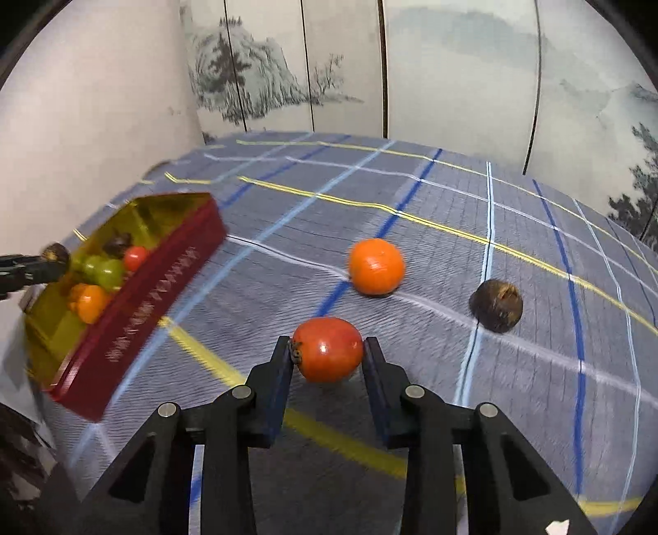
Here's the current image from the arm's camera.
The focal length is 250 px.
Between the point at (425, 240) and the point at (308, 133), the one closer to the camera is the point at (425, 240).
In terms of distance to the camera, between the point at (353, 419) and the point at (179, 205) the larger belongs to the point at (179, 205).
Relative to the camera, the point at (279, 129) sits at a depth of 119 cm.
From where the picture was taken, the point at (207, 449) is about 5 cm away.
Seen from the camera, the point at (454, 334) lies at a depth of 15 cm.
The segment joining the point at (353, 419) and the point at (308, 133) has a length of 63 cm.
